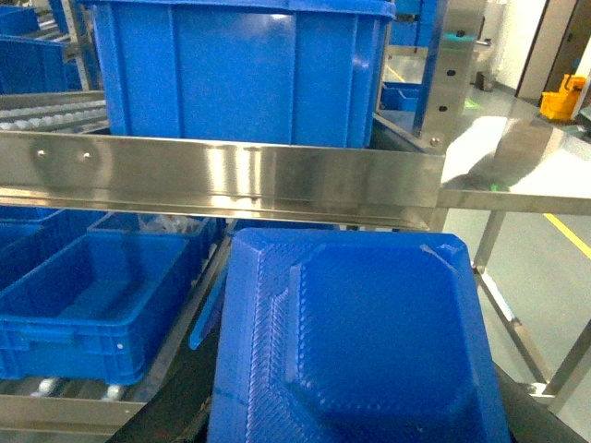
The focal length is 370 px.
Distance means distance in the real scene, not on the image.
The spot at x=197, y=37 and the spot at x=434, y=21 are 31.9cm apart.
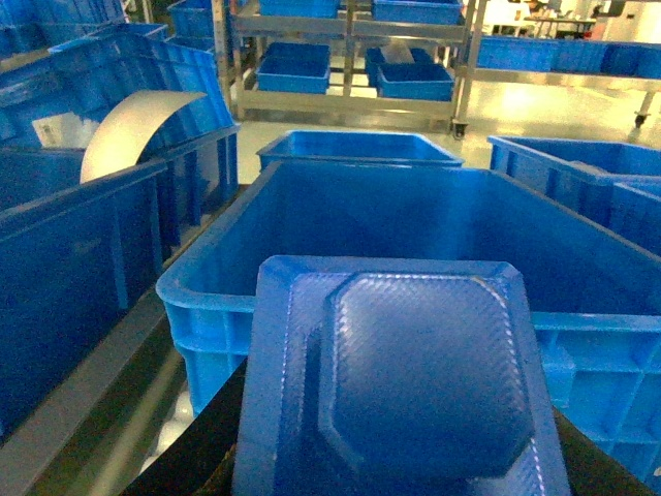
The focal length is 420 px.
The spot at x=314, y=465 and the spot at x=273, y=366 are 1.5cm apart.
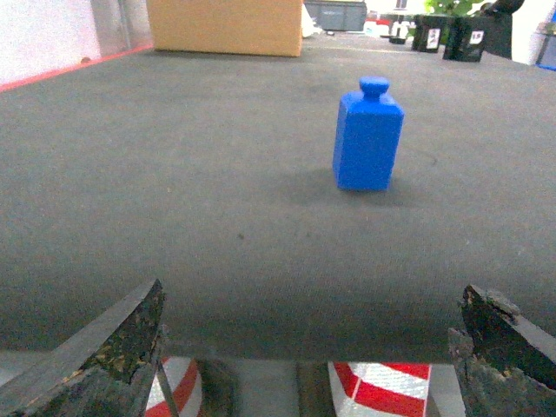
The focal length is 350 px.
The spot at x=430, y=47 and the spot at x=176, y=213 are 150.2cm apart.
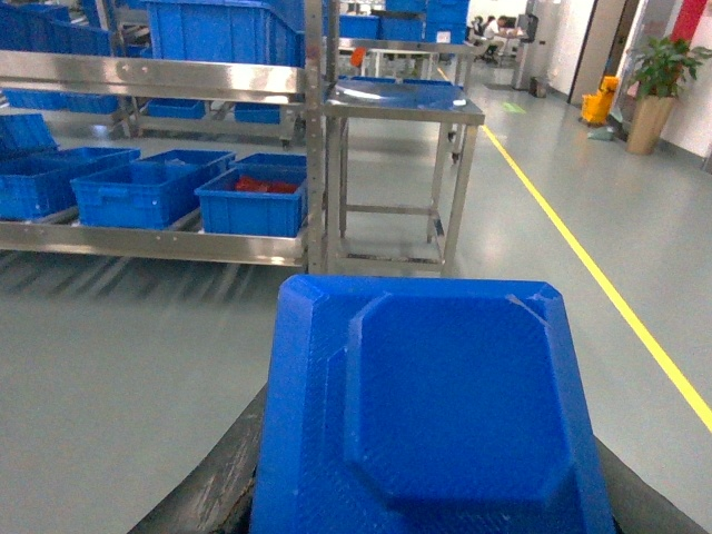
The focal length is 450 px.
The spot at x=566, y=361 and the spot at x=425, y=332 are 2.1cm apart.
